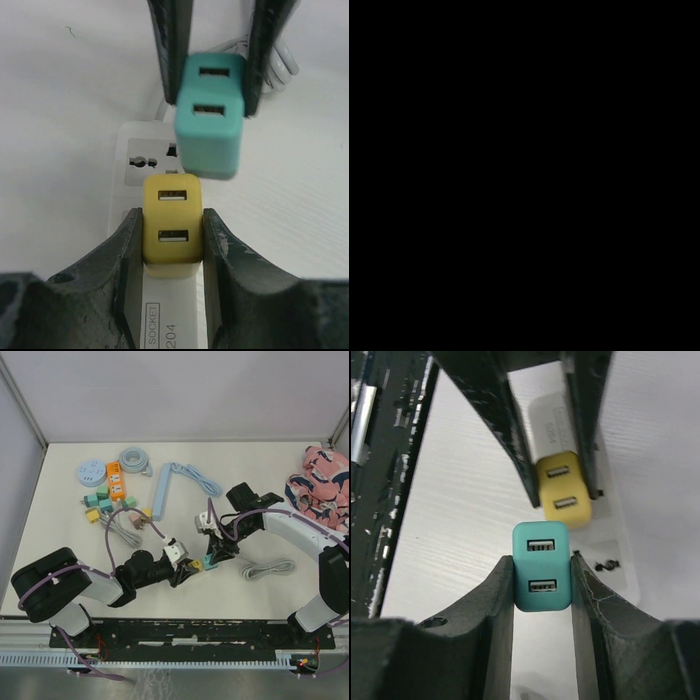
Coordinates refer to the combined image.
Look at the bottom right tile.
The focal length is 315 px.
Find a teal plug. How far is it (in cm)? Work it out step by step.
Location: (541, 576)
Endpoints: (540, 521), (543, 611)
Size in the image = √((543 − 540)² + (611 − 521)²) = 90 px
Actual size ≈ 3.9 cm
Depth = focal length × actual size ÷ size in the image = 315 × 3.9 ÷ 90 = 13.7 cm
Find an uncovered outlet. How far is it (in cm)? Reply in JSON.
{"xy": [608, 564], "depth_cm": 24.0}
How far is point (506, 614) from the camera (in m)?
0.101
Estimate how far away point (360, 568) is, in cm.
27.5
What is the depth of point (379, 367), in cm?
27.7
